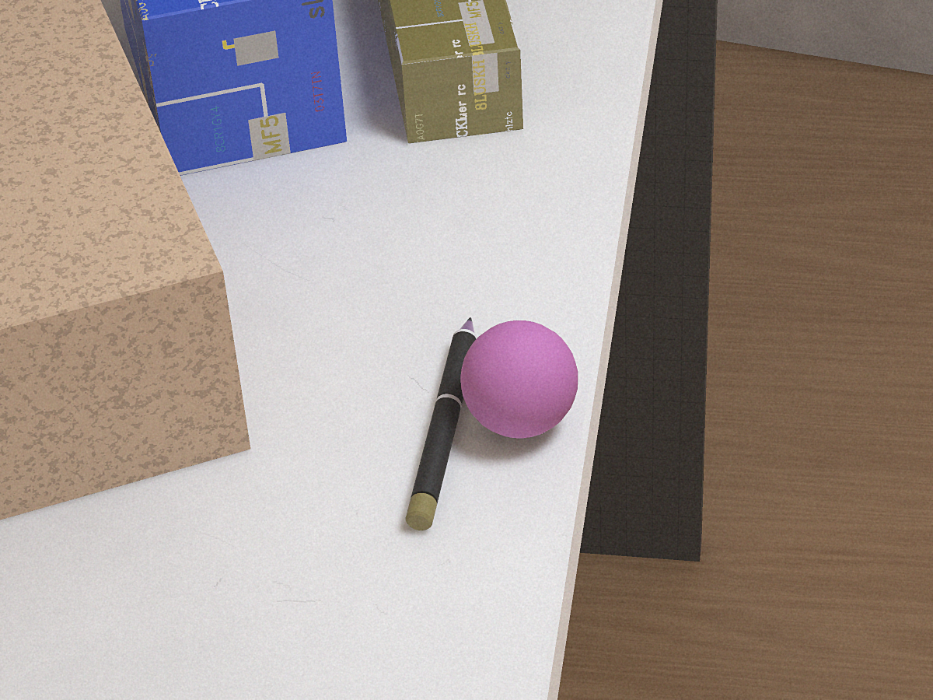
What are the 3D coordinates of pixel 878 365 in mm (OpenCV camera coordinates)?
(331, 13, 1817)

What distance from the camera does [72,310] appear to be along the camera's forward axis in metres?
0.711

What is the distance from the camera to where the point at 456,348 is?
2.613 ft

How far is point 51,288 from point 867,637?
3.296 feet

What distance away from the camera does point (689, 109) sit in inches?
55.11

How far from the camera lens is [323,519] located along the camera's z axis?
2.457ft

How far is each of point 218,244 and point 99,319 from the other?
0.488 ft

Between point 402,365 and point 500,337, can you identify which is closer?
point 500,337

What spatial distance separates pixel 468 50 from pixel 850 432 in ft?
3.110

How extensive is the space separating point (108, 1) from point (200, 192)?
0.150 metres

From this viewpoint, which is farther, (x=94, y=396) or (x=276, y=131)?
(x=276, y=131)

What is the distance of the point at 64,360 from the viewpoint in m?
0.722

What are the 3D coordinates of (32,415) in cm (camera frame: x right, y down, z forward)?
(-14.0, 2.1, 73.2)

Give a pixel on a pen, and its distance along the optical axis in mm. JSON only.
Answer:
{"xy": [440, 433], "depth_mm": 764}

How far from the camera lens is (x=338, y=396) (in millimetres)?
794

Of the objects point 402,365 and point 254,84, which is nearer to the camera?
point 402,365

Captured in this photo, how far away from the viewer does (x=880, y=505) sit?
1.701 metres

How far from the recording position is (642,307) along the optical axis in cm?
151.2
